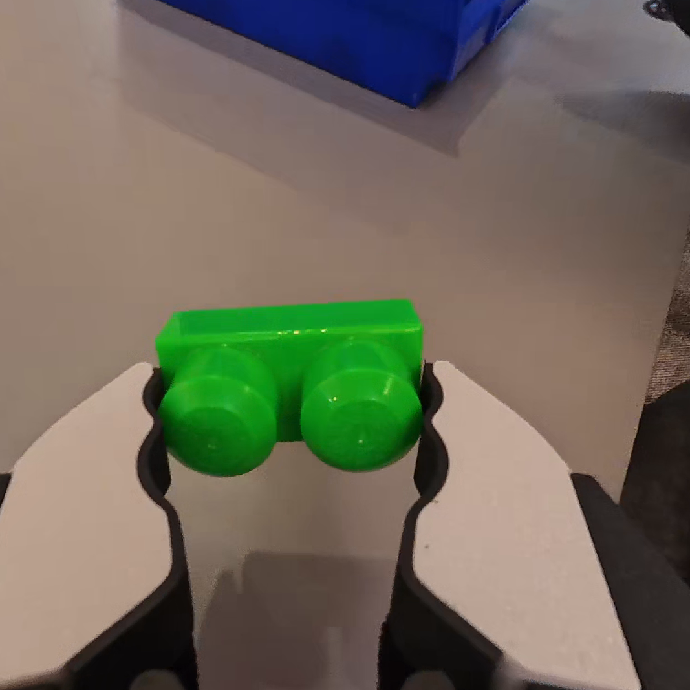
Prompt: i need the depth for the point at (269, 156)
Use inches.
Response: 13.1 in

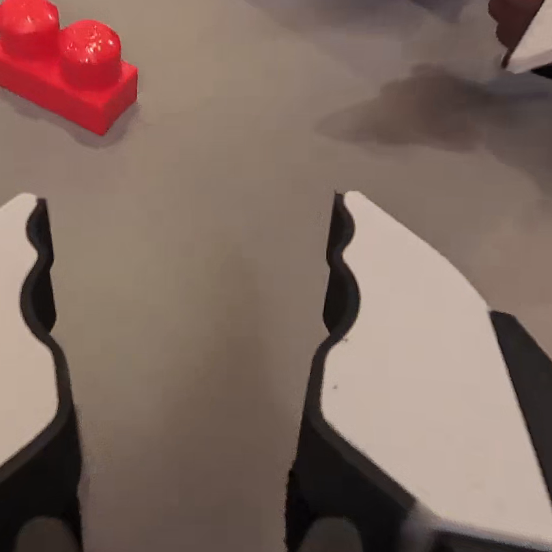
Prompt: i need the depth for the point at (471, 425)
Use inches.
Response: 3.0 in

